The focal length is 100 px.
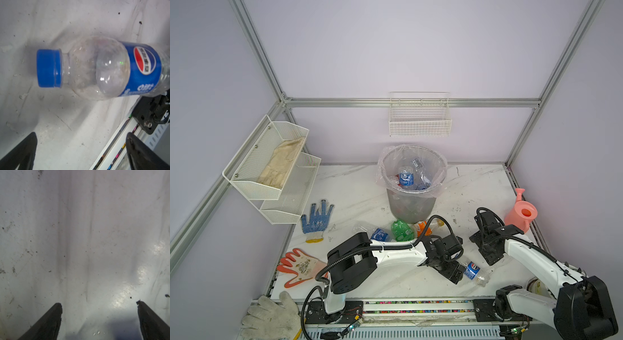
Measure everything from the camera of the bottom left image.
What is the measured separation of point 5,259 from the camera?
168mm

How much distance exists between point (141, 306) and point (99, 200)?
111mm

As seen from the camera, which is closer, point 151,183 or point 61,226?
point 151,183

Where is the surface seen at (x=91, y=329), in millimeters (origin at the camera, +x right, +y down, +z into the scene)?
(11, 111, 155)

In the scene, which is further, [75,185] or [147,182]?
[75,185]

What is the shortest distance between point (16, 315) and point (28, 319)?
0.024 meters

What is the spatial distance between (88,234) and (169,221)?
0.092 meters

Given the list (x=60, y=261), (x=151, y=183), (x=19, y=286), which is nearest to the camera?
(x=151, y=183)

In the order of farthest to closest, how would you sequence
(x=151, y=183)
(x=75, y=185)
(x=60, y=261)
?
(x=60, y=261) > (x=75, y=185) > (x=151, y=183)

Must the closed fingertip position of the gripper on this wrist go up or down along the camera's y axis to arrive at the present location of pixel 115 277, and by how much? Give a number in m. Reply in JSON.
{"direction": "up", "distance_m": 0.020}

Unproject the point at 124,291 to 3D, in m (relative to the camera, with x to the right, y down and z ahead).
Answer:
(0.054, 0.047, 0.124)

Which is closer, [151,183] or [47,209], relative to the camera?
[151,183]

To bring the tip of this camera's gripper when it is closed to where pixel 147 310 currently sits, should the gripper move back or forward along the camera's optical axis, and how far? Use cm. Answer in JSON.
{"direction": "back", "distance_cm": 2.4}

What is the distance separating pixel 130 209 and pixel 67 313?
0.550ft

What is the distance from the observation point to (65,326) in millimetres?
167

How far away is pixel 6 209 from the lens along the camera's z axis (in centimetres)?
14.6

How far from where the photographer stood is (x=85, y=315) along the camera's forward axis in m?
0.151

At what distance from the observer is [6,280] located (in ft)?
0.588

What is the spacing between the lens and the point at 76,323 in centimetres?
16.0

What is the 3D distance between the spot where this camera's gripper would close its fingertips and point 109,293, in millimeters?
42

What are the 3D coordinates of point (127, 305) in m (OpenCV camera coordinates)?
(0.060, 0.066, 0.127)

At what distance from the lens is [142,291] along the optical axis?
11.7cm

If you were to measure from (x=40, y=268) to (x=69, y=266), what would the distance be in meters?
0.046

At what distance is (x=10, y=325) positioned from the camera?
20.4cm

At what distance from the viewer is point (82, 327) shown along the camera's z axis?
6.24 inches

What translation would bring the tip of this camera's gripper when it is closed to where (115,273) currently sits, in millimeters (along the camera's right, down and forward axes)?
(28, -25, 27)

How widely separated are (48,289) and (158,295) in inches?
6.18
